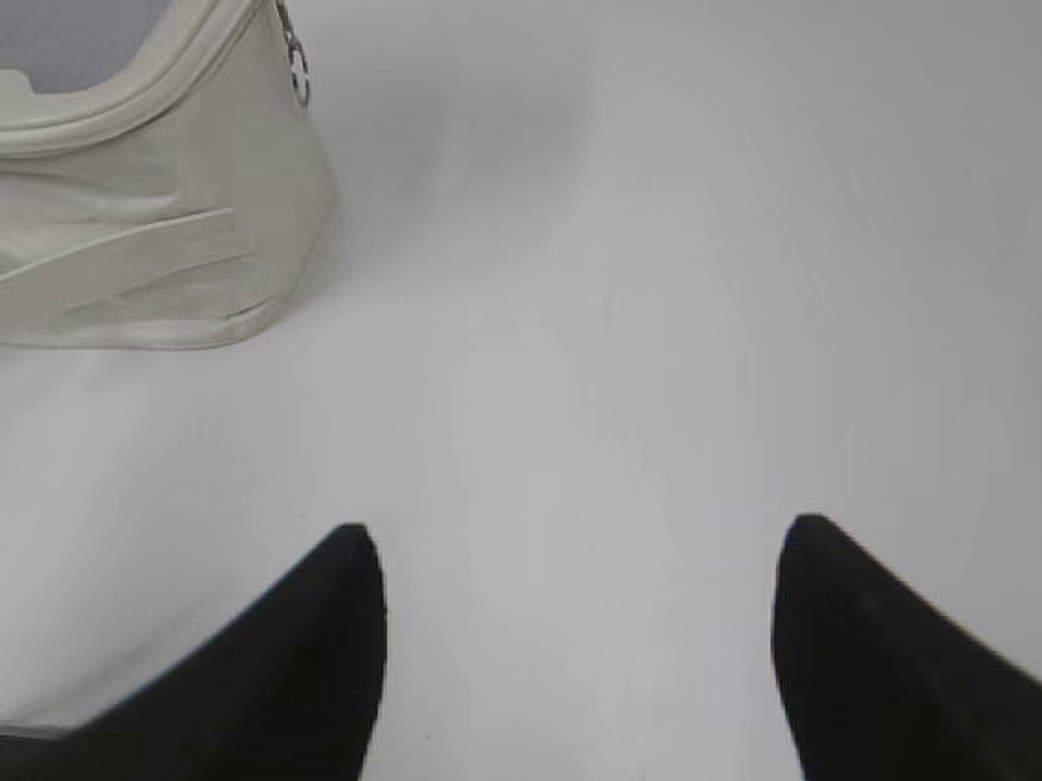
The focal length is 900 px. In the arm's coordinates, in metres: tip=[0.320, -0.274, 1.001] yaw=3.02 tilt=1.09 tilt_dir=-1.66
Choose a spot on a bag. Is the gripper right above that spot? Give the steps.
Bag: at (147, 202)
Going straight down, the gripper lands: below the image
Gap right in the image ≈ -0.169 m
Gap up in the image ≈ 0.225 m
Image right, in the arm's axes = (cos(yaw), sin(yaw)) = (cos(3.02), sin(3.02)) = (-0.993, 0.121)
Image up, in the arm's axes = (-sin(yaw), cos(yaw)) = (-0.121, -0.993)
Move = gap right × image right + gap up × image up = -0.169 × (-0.993, 0.121) + 0.225 × (-0.121, -0.993) = (0.141, -0.244) m
New position = tip + move = (0.320, -0.274) + (0.141, -0.244) = (0.461, -0.518) m
Distance to move = √(0.141² + (-0.244)²) = 0.282 m
Lined up (within 0.02 m)? 0.282 ≥ 0.02, so no
